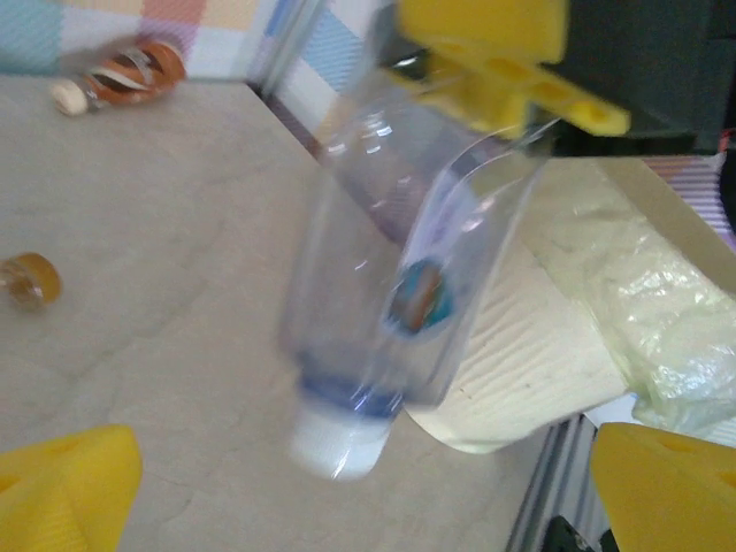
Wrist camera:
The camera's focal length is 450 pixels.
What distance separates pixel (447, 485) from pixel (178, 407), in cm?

~27.4 cm

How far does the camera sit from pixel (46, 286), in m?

Roughly 0.318 m from the viewpoint.

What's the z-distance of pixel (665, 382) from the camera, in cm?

Maybe 31.2 cm.

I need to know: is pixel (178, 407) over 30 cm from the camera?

Yes.

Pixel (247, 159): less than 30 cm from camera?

No.

